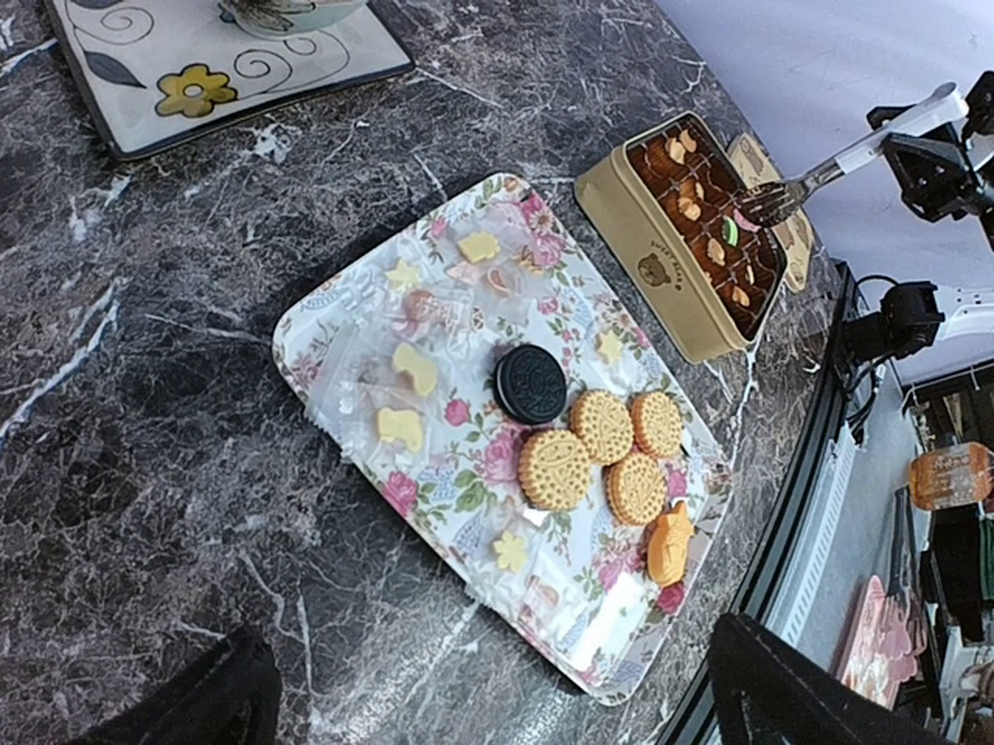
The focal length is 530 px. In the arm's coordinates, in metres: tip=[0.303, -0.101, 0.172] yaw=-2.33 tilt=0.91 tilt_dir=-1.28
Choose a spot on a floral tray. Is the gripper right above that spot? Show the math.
Floral tray: pixel (584, 604)
Spot straight below the gripper: (306, 593)
Gap right in the picture ≈ 0.164 m
Gap up in the picture ≈ -0.012 m
Picture right, in the arm's axes = (cos(yaw), sin(yaw)) = (cos(-2.33), sin(-2.33)) = (-0.688, -0.725)
Picture up, in the arm's axes = (-sin(yaw), cos(yaw)) = (0.725, -0.688)
Move = gap right × picture right + gap up × picture up = 0.164 × (-0.688, -0.725) + (-0.012) × (0.725, -0.688) = (-0.122, -0.111) m
New position = tip + move = (0.303, -0.101) + (-0.122, -0.111) = (0.181, -0.212) m
Distance to move = √((-0.122)² + (-0.111)²) = 0.165 m
Lined up (within 0.02 m)? 0.165 ≥ 0.02, so no
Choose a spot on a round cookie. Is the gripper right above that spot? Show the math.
Round cookie: pixel (598, 418)
Spot straight below the gripper: (306, 593)
Gap right in the picture ≈ 0.168 m
Gap up in the picture ≈ 0.102 m
Picture right, in the arm's axes = (cos(yaw), sin(yaw)) = (cos(-2.33), sin(-2.33)) = (-0.688, -0.725)
Picture up, in the arm's axes = (-sin(yaw), cos(yaw)) = (0.725, -0.688)
Move = gap right × picture right + gap up × picture up = 0.168 × (-0.688, -0.725) + 0.102 × (0.725, -0.688) = (-0.042, -0.192) m
New position = tip + move = (0.303, -0.101) + (-0.042, -0.192) = (0.261, -0.293) m
Distance to move = √((-0.042)² + (-0.192)²) = 0.197 m
Lined up (within 0.02 m)? 0.197 ≥ 0.02, so no
